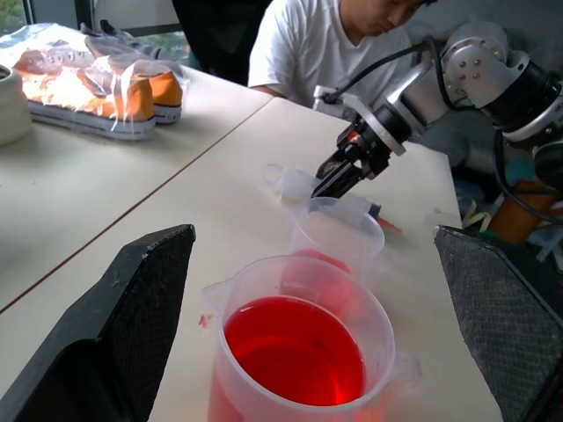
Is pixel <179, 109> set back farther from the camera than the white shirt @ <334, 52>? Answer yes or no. No.
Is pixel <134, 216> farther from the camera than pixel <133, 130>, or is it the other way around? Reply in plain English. The more distant is pixel <133, 130>.
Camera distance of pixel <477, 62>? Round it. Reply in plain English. It's 31 centimeters away.
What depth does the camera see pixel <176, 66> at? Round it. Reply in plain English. Its depth is about 67 centimeters.
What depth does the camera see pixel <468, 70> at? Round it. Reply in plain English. 32 centimeters from the camera.
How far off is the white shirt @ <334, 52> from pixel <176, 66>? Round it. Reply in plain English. Straight line: 44 centimeters.
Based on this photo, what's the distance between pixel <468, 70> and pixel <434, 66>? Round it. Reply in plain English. They're about 3 centimeters apart.
